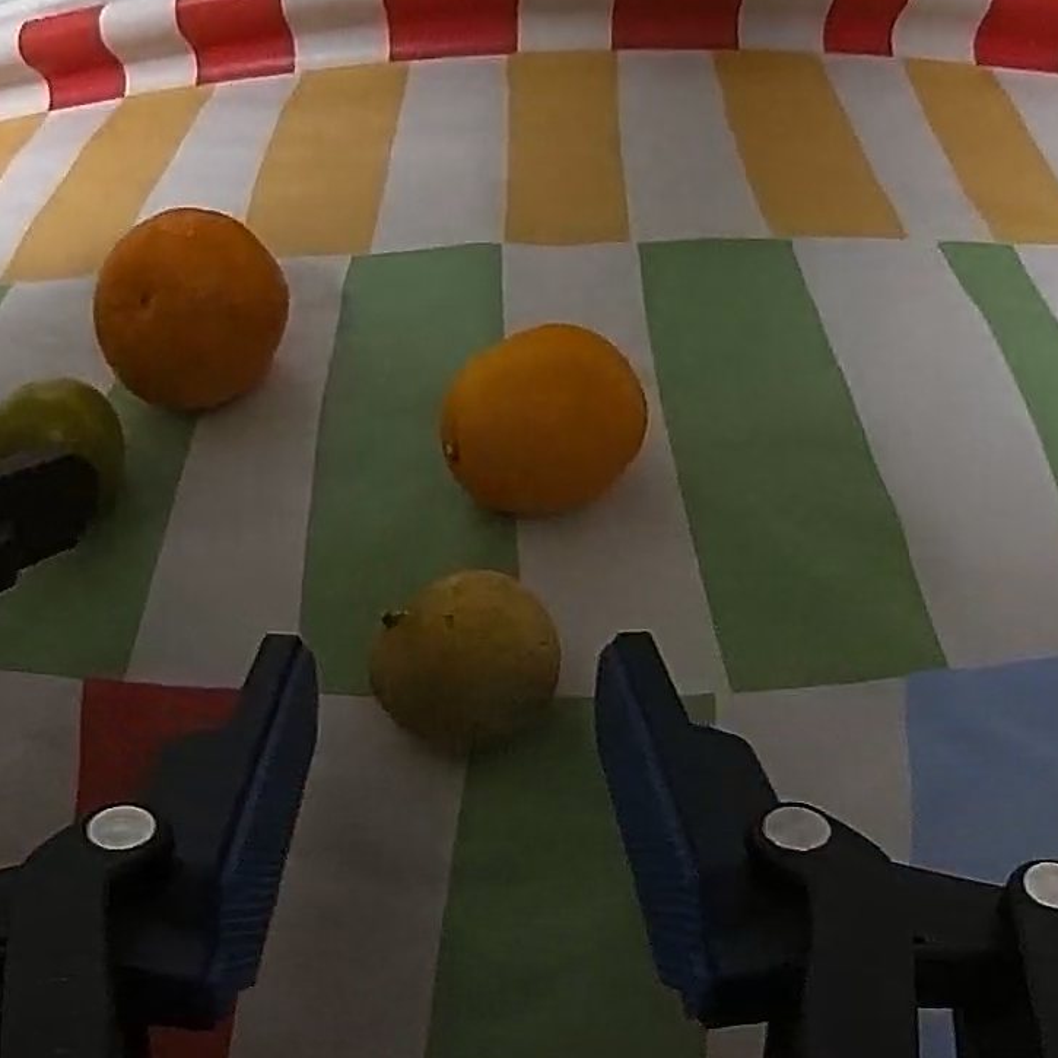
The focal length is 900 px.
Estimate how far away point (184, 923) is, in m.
0.066
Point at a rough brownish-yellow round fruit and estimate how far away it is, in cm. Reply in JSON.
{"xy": [461, 666], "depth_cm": 12.1}
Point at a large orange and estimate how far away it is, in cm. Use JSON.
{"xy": [187, 291], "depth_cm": 16.6}
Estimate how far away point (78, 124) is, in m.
0.296
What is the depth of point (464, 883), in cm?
11.8
